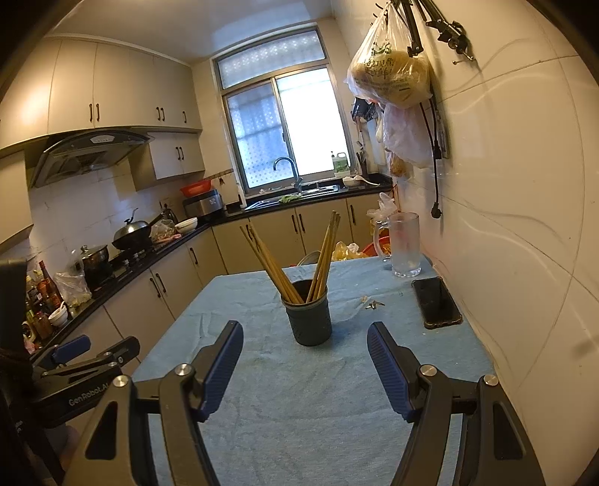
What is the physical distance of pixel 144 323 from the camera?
1.001 m

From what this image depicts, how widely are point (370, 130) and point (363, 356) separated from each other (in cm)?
171.1

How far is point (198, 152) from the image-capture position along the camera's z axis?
1.960 m

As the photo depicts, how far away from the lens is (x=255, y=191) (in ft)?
7.343

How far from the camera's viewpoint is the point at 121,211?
1.353 metres

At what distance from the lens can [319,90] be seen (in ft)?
5.637

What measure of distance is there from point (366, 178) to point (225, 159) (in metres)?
1.366

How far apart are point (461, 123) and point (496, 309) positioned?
445 millimetres

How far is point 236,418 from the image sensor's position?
277mm

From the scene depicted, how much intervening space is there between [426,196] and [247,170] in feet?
6.198

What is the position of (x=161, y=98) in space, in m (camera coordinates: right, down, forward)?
(-1.185, -1.377, 1.265)

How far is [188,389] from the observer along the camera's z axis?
0.234 feet

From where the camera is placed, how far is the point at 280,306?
0.542 meters

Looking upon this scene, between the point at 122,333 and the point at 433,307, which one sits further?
the point at 122,333

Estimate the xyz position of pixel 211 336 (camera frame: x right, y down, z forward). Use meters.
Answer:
(-0.210, 0.167, 0.479)

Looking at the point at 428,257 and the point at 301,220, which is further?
the point at 301,220

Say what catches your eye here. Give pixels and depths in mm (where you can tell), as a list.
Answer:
- holder (309, 318): 375 mm
- chopsticks (273, 265): 391 mm
- black phone (435, 302): 411 mm
- glass mug (402, 245)

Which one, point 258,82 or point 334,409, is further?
point 258,82
